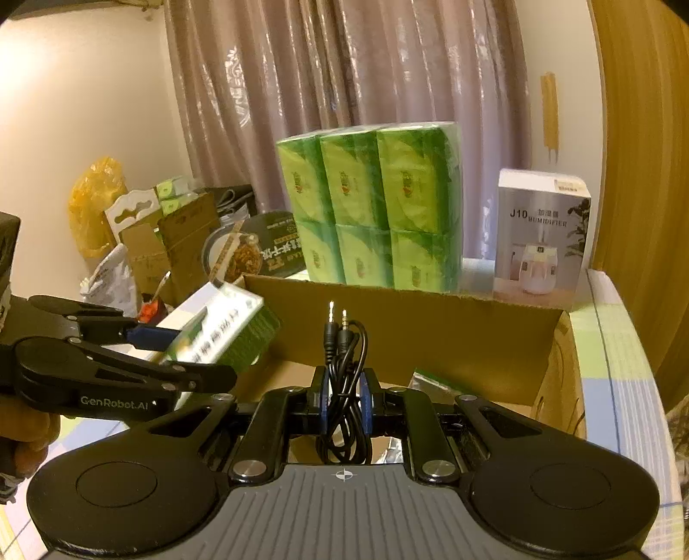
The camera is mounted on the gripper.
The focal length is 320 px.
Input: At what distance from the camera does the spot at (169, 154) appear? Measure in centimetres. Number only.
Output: 161.1
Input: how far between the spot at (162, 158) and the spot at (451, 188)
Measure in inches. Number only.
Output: 72.9
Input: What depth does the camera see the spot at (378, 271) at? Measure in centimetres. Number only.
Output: 45.7
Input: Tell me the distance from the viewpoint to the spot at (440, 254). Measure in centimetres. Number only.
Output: 39.4
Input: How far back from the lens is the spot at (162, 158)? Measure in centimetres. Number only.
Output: 157.3
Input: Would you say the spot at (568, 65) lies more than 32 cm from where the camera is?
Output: yes
